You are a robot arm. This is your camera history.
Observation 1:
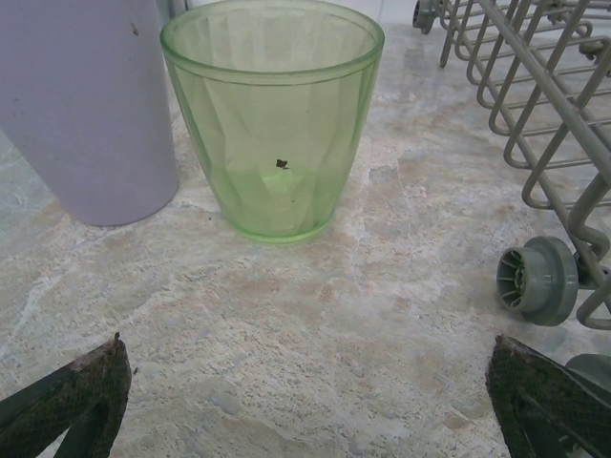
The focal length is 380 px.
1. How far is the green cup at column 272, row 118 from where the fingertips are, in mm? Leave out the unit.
79
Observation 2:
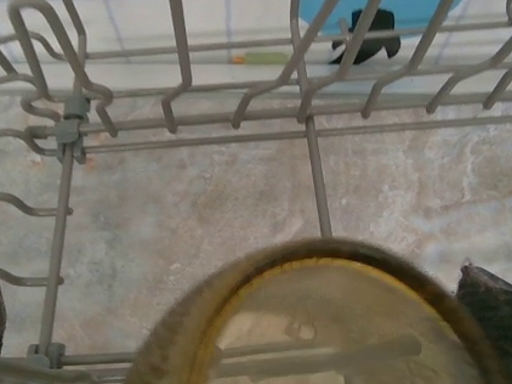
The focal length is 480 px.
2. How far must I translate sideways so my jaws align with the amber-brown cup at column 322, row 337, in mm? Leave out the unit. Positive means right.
+17
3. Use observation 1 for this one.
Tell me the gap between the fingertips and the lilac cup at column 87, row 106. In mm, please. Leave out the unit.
124
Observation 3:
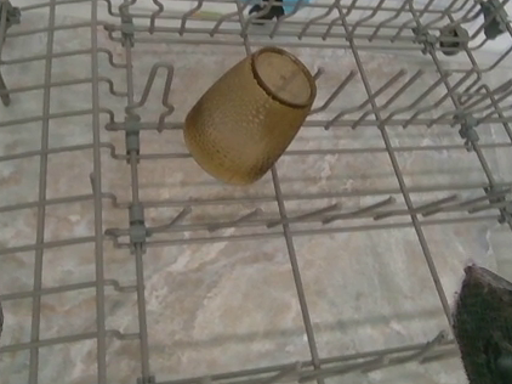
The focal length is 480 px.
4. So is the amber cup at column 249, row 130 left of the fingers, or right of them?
right
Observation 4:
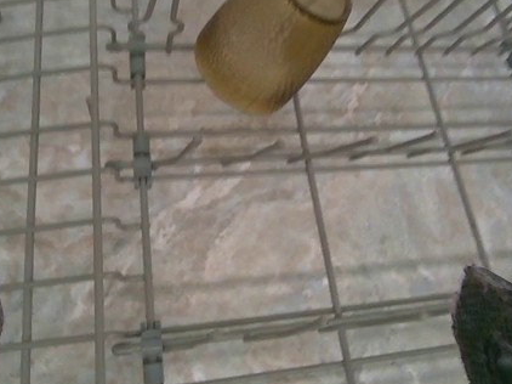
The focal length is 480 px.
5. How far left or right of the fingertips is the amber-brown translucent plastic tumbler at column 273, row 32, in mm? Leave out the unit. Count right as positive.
+25
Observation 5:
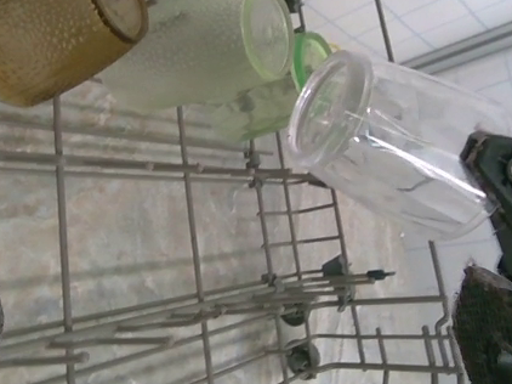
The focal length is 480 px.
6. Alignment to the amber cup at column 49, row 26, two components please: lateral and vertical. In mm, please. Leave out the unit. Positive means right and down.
(-84, -15)
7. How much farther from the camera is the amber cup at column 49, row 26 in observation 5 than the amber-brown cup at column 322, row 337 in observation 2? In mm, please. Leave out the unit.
135
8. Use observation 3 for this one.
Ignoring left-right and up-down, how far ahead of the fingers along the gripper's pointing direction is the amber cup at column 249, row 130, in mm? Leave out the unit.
208
